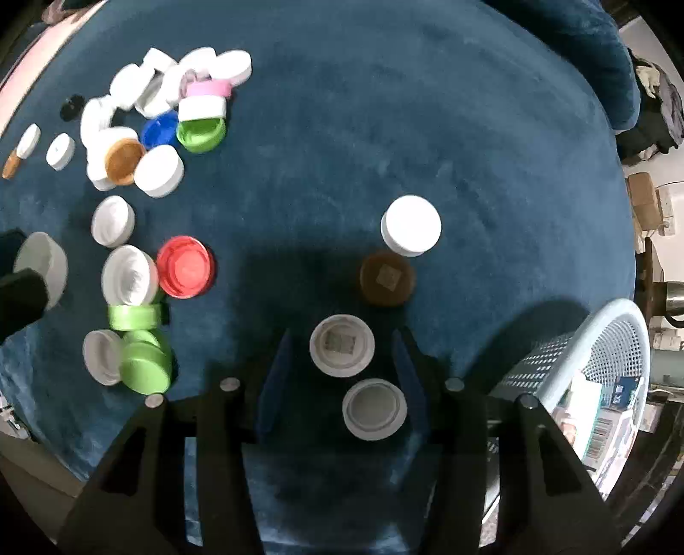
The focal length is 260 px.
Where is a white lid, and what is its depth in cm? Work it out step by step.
Position in the image: (343, 342)
Edge pixels: (309, 345), (374, 345)
Span in the image = 374 - 309 = 65 px
Real span ≈ 2.8 cm
Distance = focal length * real span / span in the image = 260 * 2.8 / 65 = 11.2 cm
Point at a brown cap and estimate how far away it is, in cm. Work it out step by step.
Position in the image: (388, 276)
Edge pixels: (387, 250), (387, 306)
Span in the image = 306 - 250 = 56 px
Real span ≈ 2.6 cm
Distance = focal length * real span / span in the image = 260 * 2.6 / 56 = 12.1 cm
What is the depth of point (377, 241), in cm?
12.5
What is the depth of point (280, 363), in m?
0.093
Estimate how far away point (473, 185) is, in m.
0.135
